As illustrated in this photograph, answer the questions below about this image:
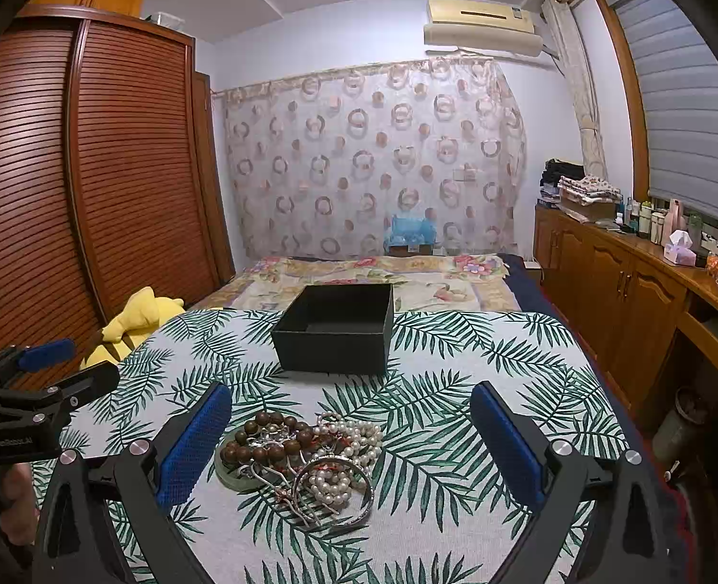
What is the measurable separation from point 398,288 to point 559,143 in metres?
1.80

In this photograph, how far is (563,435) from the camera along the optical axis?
0.660 feet

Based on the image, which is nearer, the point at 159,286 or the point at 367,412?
the point at 367,412

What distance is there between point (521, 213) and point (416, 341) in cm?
207.6

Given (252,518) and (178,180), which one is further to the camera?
(178,180)

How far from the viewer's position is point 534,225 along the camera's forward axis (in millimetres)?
1957

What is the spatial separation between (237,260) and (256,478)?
2.53 metres

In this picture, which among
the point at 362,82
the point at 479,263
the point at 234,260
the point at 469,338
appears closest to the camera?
the point at 469,338

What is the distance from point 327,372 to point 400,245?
1.84m

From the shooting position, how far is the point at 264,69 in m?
1.79

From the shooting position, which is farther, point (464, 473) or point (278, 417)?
point (278, 417)

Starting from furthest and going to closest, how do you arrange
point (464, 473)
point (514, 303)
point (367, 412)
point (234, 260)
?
point (234, 260), point (514, 303), point (367, 412), point (464, 473)

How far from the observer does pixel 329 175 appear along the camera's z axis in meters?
2.08

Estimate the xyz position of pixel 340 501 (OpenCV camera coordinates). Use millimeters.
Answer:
(-13, 154, 177)

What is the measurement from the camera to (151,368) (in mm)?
357

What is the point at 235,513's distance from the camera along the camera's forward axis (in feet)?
0.56

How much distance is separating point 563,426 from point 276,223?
2356mm

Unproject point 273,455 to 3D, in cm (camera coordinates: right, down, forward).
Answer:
(-6.8, 13.0, 20.2)

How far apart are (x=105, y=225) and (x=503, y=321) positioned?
1191 millimetres

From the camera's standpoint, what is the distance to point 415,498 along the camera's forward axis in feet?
0.59

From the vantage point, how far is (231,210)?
2.29 m

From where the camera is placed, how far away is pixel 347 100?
6.025ft

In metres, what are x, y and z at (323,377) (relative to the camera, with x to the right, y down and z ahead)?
(-0.040, 0.098, 0.327)
